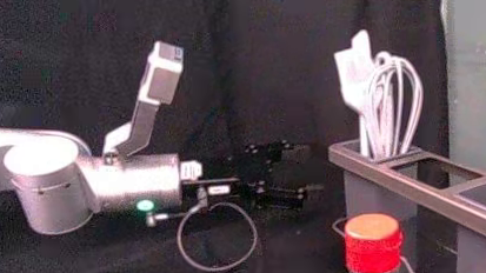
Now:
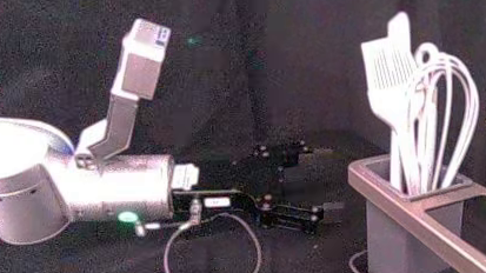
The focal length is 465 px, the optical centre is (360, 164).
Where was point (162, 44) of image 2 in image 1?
[179, 59]
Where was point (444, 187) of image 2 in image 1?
[402, 153]
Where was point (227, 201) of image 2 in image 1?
[227, 189]
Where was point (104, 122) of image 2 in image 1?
[128, 126]
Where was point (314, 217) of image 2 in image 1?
[300, 195]
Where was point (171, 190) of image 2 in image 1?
[181, 181]
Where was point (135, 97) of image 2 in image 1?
[157, 102]
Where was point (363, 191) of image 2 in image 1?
[341, 163]
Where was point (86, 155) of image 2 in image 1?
[113, 154]
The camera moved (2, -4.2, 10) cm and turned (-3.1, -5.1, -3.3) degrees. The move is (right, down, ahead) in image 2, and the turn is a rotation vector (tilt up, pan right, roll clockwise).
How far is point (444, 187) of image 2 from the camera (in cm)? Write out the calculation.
Match in image 1: (402, 153)
Lens distortion: small
With the camera's turn undone = (402, 153) rotated by (3.1, 5.1, 3.3) degrees = (446, 131)
Shift in y = 131 - 187 = -56 px
Pixels from centre = 131 - 164 = -33 px
Depth = (focal length × move down - pixels from centre × move ahead) / shift = (465 × (-4.2) - (-33) × 10) / (-56) = (-1953 - (-330)) / (-56) = -1623 / (-56) = 29.0 cm
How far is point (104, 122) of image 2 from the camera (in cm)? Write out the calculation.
Match in image 1: (128, 126)
Lens distortion: small
With the camera's turn undone = (128, 126) rotated by (3.1, 5.1, 3.3) degrees = (179, 91)
Shift in x = 179 - 104 = 75 px
Pixels from centre = 179 - 360 = -181 px
Depth = (focal length × move right - pixels from centre × move ahead) / shift = (465 × 2 - (-181) × 10) / 75 = (930 - (-1810)) / 75 = 2740 / 75 = 36.5 cm
